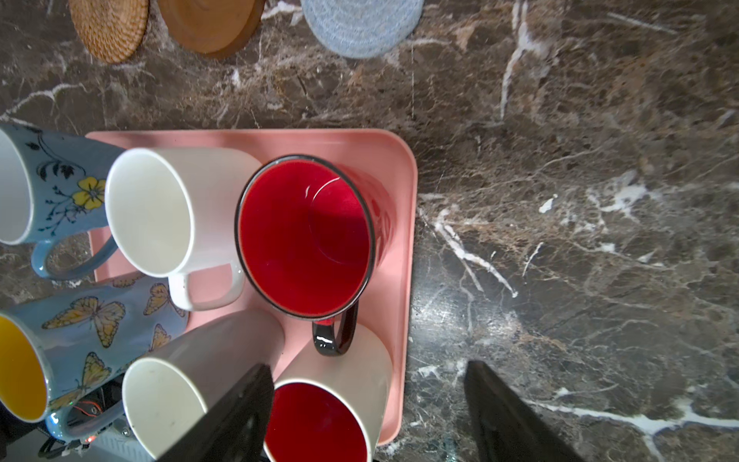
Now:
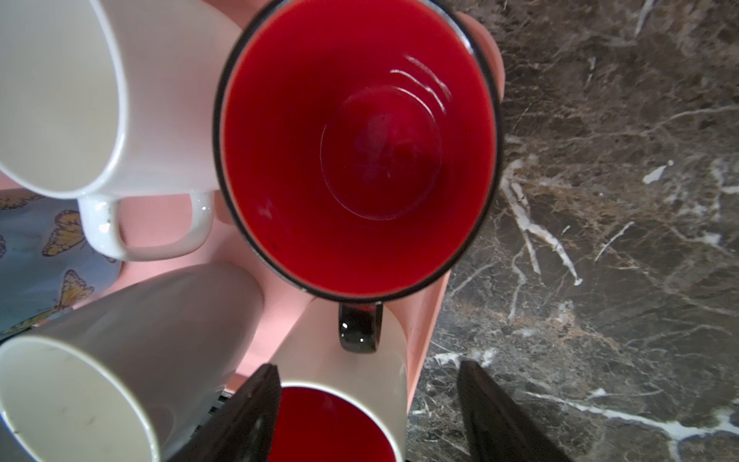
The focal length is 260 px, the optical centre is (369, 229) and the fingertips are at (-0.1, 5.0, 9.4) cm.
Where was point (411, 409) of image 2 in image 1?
[407, 420]
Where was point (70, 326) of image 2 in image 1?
[163, 352]
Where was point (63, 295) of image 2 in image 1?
[153, 342]
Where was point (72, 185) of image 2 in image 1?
[168, 269]
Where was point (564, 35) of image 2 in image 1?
[455, 126]
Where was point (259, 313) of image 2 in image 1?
[280, 346]
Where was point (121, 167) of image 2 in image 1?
[192, 254]
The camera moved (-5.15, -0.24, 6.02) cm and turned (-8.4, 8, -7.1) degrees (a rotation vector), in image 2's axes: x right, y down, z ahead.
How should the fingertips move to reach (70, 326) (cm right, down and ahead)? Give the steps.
Same point in image 1: (163, 352)
Lens distortion: small, but non-square pixels can throw off triangulation
Depth by eye ≈ 10.6 cm
Right of the camera ≈ -12.3 cm
Down from the camera ≈ 3.7 cm
Offset = (right, down, depth) - fingertips = (-12.3, 3.7, 10.6) - (-0.1, 5.0, 9.4) = (-12.2, -1.3, 1.2) cm
Would closing now pinch that exact spot? no
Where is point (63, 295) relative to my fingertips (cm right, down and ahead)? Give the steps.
Same point in image 1: (153, 342)
Lens distortion: small
Corrected for the turn = (153, 342) rotated by (8.4, -8, 7.1) degrees = (84, 280)
Parallax in x = 84 - 63 = 21 px
Pixels from centre = 84 - 369 = -285 px
Depth = (focal length · move right - pixels from centre · move ahead) / parallax = (260 · (-5.15) - (-285) · 6.02) / 21 = (-1339 - (-1715.7)) / 21 = 376.7 / 21 = 17.9 cm
Right of the camera ≈ -21.2 cm
Down from the camera ≈ 4.3 cm
Offset = (right, down, depth) - fingertips = (-21.2, 4.3, 17.9) - (-0.1, 5.0, 9.4) = (-21.1, -0.7, 8.5) cm
Would closing now pinch that exact spot? no
